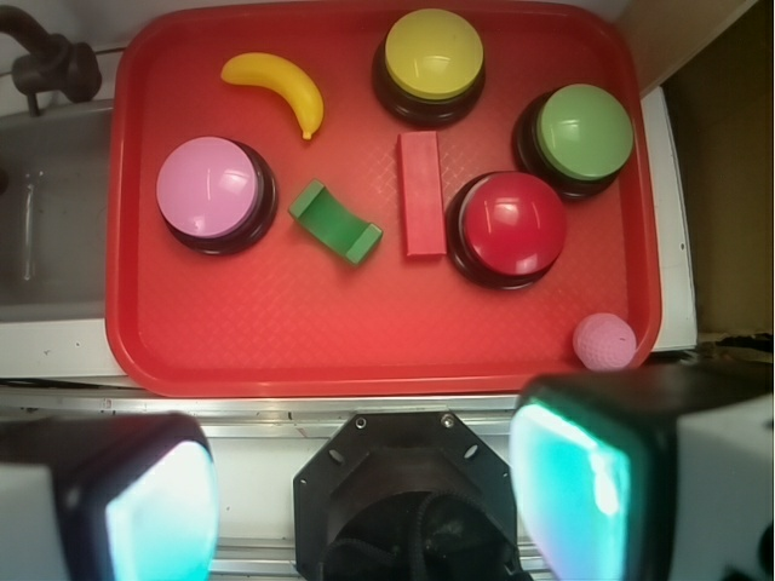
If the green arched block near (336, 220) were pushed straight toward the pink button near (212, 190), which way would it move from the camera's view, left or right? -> Left
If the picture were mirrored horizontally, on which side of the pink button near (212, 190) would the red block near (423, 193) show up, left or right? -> Left
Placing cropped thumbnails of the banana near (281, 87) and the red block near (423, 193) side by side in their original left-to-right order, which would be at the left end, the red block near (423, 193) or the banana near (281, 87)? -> The banana
